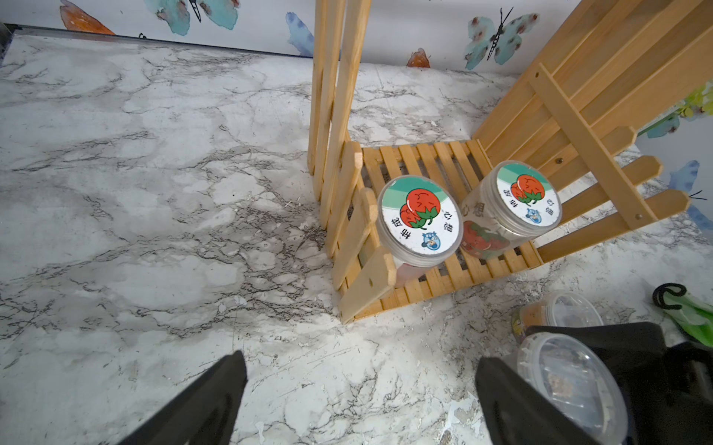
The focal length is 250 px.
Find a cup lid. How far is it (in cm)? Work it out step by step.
Pixel: (419, 214)
Edge pixels: (416, 175), (423, 257)
Span in pixels = sqrt((423 - 416)^2 + (257 - 175)^2) = 82 px
Actual span: about 7.7 cm
Depth = focal length * actual span / span in pixels = 250 * 7.7 / 82 = 23.5 cm
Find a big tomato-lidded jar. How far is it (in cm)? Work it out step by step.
Pixel: (511, 209)
Edge pixels: (486, 175), (521, 244)
Span in pixels = sqrt((521 - 486)^2 + (244 - 175)^2) = 77 px
Actual span: about 7.9 cm
Depth = focal length * actual span / span in pixels = 250 * 7.9 / 77 = 25.6 cm
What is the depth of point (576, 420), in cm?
16.2
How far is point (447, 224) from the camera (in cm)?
22.6
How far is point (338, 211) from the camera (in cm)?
21.3
